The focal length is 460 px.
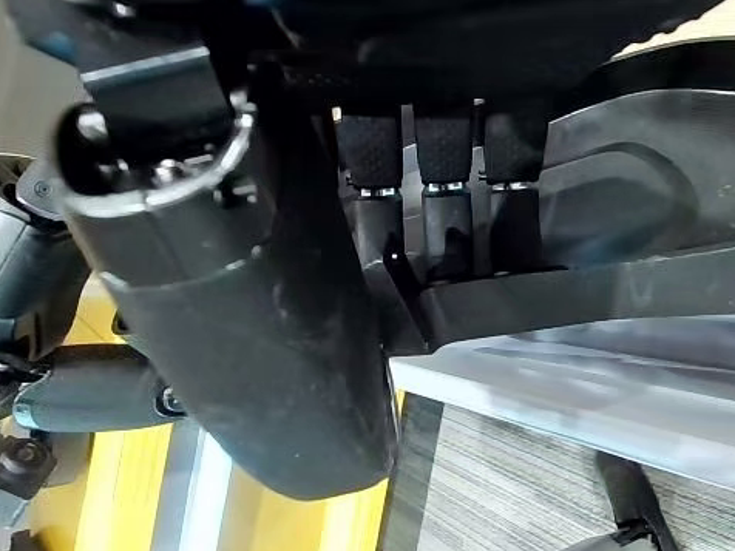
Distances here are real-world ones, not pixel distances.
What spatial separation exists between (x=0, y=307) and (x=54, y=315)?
0.02 meters

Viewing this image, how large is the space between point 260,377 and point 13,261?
17.6cm

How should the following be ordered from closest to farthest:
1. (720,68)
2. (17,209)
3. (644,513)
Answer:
(720,68) → (17,209) → (644,513)

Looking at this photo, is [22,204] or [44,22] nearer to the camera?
[44,22]

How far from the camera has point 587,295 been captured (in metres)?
0.10

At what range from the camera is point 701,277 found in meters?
0.10

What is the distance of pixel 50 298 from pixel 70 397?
4.4 cm

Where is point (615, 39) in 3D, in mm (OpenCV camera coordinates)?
(32, -31, 59)

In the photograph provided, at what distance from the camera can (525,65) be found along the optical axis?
69 mm

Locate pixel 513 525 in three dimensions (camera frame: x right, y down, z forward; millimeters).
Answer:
(252, 429, 796)

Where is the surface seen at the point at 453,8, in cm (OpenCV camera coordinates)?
(1.0, -3.0, 5.2)

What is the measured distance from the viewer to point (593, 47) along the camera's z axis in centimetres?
6.2

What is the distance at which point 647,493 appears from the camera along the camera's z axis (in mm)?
654

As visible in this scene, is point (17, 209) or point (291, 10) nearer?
point (291, 10)

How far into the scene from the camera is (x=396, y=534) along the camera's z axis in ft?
3.20

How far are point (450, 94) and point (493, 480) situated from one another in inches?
34.72

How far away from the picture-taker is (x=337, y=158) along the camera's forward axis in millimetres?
116

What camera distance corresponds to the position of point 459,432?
2.961 feet

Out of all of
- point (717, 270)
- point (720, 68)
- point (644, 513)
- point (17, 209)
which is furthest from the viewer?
point (644, 513)

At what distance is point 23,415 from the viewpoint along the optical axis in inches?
8.07

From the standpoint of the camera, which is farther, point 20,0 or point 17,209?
point 17,209

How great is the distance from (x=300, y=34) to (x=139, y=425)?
8.17 inches

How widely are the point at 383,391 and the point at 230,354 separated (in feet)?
0.11
